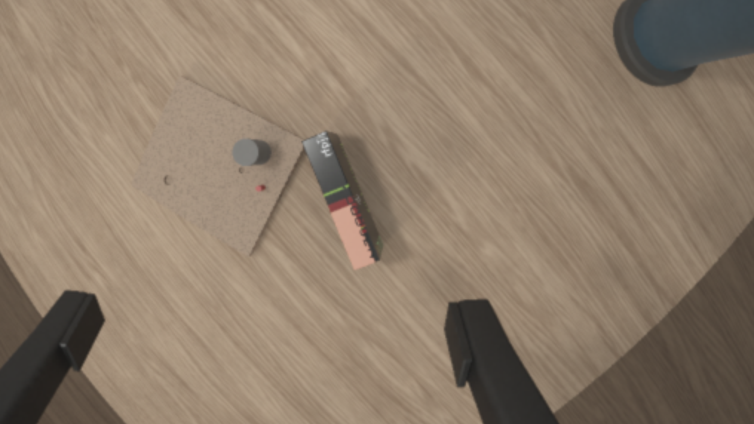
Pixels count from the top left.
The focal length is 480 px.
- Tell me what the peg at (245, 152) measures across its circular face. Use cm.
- 2 cm.
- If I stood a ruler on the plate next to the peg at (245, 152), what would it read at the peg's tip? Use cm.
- 4 cm.
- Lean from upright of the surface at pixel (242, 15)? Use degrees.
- 90°.
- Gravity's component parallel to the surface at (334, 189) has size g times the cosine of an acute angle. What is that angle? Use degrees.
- 90°.
